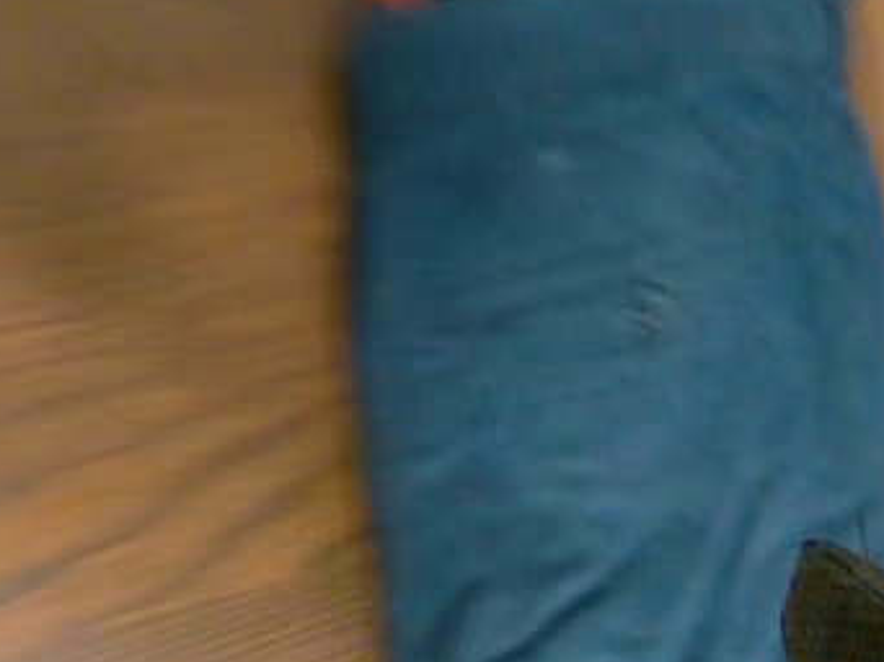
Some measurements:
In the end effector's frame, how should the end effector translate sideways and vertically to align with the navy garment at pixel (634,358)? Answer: right by 0.092 m, then down by 0.065 m
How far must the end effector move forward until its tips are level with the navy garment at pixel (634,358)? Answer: 0.184 m
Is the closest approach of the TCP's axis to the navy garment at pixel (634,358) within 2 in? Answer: no
